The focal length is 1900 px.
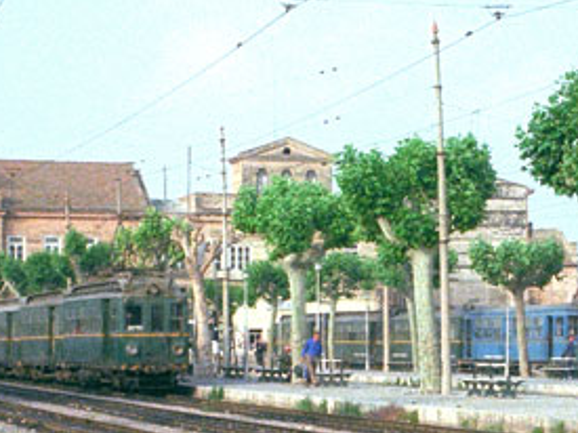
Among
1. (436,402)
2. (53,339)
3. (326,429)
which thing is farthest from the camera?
(53,339)

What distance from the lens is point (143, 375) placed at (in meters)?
46.6

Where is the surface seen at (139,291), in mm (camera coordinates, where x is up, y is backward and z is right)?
(-1810, -46195, -3615)

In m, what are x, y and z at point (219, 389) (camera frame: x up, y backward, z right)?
(-4.25, -46.59, -1.70)

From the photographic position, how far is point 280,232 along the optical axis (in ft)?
188

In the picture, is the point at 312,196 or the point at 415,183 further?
the point at 312,196

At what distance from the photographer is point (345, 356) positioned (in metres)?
78.2

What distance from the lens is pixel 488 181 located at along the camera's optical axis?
1818 inches

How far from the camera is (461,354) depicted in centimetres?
6858

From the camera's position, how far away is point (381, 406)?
1432 inches

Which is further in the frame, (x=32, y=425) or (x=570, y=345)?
(x=570, y=345)

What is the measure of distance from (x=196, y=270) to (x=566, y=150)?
1290 inches

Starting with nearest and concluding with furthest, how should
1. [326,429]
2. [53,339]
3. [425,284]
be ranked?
[326,429] < [425,284] < [53,339]

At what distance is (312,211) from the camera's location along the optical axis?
57.1 m

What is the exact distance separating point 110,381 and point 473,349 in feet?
73.1

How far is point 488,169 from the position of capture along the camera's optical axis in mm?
45924

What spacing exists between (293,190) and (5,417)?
25144 millimetres

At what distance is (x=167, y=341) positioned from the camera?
4607 cm

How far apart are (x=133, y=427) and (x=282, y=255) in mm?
28411

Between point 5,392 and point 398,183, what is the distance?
1229cm

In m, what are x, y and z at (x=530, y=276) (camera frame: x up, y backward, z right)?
(-2.14, -67.81, 8.64)

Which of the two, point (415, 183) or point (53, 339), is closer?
point (415, 183)

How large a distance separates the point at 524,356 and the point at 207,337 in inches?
473
